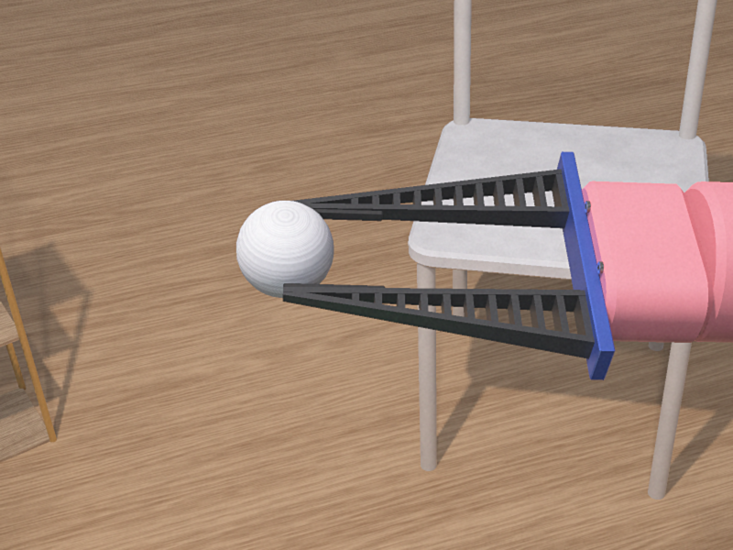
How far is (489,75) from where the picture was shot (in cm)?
305.6

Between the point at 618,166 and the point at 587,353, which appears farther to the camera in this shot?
the point at 618,166

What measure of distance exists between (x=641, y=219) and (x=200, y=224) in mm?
2124

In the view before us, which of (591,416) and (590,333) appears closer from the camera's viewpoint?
(590,333)

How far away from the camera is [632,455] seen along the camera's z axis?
73.39 inches

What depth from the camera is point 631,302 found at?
0.419 m

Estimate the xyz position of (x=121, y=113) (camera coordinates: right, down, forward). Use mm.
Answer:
(-669, -441, 2967)

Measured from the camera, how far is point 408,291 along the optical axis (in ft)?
1.404

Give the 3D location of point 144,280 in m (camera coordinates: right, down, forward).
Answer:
(-0.478, 0.011, 2.337)

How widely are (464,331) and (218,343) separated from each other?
1767 mm

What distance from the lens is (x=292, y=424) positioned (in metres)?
1.959

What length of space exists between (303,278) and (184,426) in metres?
1.591

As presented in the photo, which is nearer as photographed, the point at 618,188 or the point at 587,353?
the point at 587,353

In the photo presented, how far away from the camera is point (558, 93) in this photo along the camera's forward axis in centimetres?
294.9

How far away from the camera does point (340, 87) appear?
303.6cm

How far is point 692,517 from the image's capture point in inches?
68.85

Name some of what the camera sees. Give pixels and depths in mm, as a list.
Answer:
- ball (284,247): 424 mm

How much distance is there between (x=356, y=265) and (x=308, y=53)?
1094mm
